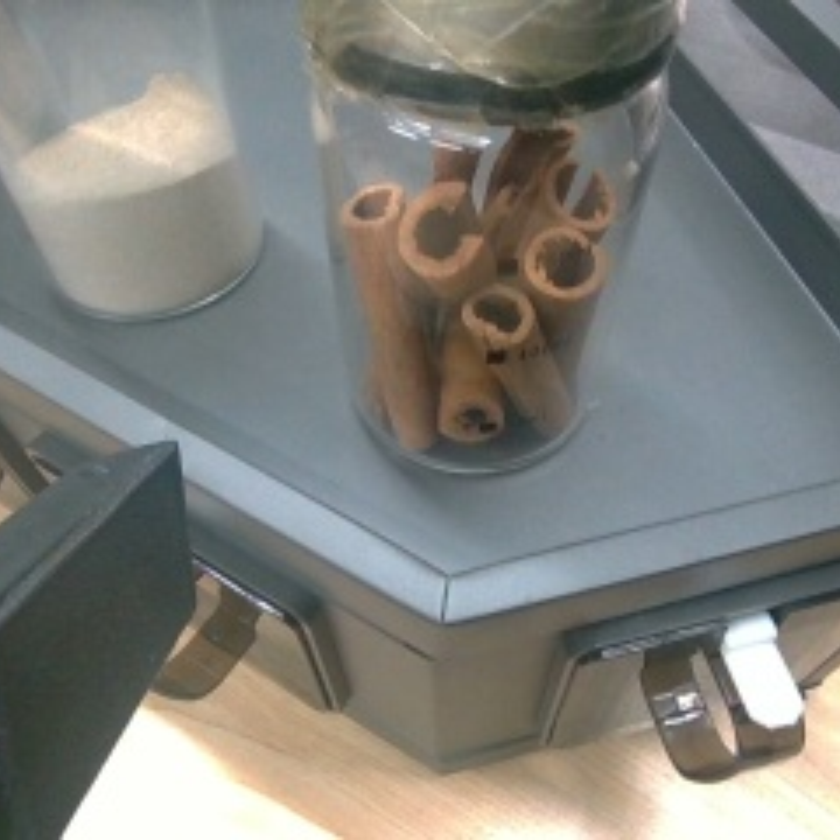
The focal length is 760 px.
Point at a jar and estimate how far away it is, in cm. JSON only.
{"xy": [491, 96], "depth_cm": 9.2}
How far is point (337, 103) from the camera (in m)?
0.103
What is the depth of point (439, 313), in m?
0.126
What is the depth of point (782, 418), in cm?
17.3
